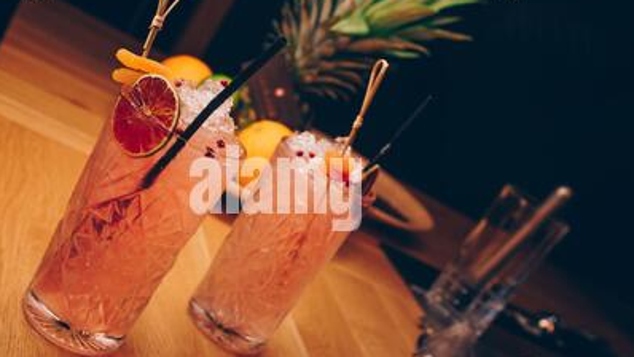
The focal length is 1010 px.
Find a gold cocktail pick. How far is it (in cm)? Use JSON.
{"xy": [367, 99], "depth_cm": 54.0}
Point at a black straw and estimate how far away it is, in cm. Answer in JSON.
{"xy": [211, 110], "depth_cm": 47.7}
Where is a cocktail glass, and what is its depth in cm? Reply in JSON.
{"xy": [123, 235], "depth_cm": 51.9}
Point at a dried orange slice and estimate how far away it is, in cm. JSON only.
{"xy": [145, 115], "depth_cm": 49.8}
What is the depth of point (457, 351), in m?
0.79
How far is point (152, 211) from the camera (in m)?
0.52
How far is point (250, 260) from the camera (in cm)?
61.5
